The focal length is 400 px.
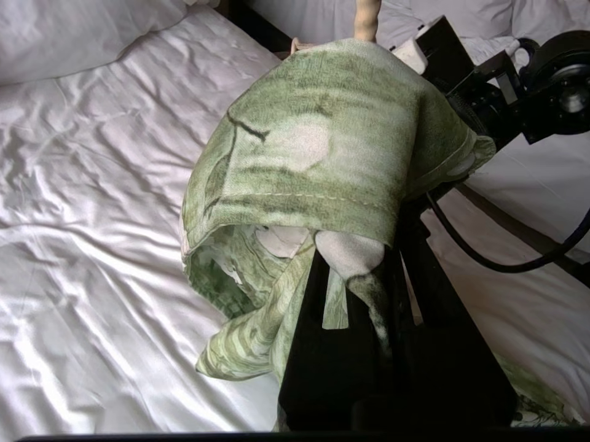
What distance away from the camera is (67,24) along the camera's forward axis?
73.4cm

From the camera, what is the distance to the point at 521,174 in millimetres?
1086

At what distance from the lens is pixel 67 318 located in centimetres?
47.5

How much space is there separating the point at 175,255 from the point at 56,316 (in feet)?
0.485

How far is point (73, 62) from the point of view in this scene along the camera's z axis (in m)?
0.762

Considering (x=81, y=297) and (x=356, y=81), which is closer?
(x=356, y=81)

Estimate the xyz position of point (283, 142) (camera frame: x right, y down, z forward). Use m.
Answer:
(-0.002, -0.018, 0.092)

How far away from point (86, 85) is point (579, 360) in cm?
91.9

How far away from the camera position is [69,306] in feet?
1.590

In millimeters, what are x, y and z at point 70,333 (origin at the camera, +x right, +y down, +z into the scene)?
(-250, 126, 465)

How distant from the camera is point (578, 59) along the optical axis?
257 mm

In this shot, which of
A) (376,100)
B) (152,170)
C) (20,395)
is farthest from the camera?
(152,170)

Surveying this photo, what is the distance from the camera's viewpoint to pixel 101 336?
0.465m

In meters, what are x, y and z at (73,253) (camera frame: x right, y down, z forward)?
(-0.282, 0.041, 0.534)

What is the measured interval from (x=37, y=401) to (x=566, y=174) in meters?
1.181

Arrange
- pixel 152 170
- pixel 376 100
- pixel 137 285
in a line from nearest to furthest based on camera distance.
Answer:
pixel 376 100, pixel 137 285, pixel 152 170

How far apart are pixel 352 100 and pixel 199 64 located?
2.855ft

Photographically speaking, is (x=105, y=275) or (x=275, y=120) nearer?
(x=275, y=120)

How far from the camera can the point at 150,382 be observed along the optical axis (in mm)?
443

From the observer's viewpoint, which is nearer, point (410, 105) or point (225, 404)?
point (410, 105)

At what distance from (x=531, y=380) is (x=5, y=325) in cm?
62.2

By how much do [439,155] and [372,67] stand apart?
0.032 m

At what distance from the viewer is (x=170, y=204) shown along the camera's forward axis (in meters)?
0.606
